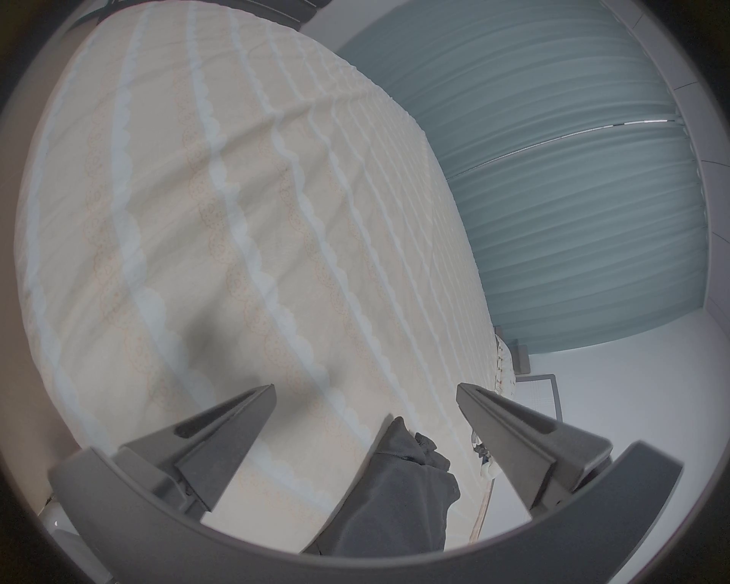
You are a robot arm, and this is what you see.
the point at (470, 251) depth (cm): 111
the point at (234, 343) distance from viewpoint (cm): 11
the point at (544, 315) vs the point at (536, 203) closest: point at (536, 203)
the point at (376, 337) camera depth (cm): 23
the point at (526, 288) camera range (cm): 131
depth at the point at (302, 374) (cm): 15
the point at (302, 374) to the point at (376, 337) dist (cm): 10
